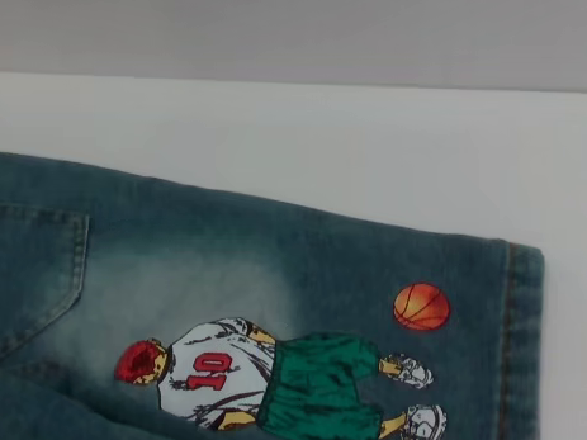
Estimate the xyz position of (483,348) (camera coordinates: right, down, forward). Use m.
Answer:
(0.091, 0.061, 0.376)

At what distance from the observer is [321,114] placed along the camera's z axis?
1.696 feet

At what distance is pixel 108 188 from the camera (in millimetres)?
487

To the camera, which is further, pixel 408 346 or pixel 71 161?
pixel 71 161

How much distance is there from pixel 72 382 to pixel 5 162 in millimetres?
189

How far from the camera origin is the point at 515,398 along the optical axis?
1.171 ft

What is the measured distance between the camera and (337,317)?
0.401 meters

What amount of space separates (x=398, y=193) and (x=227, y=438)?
177 mm

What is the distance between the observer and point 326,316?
0.402 m

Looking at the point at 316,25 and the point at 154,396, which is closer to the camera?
the point at 154,396

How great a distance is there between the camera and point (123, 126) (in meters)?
0.545

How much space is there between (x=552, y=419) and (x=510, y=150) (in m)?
0.173

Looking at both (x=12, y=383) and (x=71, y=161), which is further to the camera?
(x=71, y=161)

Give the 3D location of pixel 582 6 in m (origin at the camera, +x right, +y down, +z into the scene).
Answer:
(0.160, -0.119, 0.433)

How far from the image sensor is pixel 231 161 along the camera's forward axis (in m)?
0.501

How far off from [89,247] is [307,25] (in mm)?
196

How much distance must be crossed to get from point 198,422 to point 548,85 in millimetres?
298

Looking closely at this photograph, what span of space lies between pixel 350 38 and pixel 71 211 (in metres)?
0.209

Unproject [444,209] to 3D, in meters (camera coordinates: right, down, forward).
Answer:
(0.086, -0.006, 0.443)

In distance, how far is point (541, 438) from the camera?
347mm

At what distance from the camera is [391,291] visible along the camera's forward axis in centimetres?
40.6
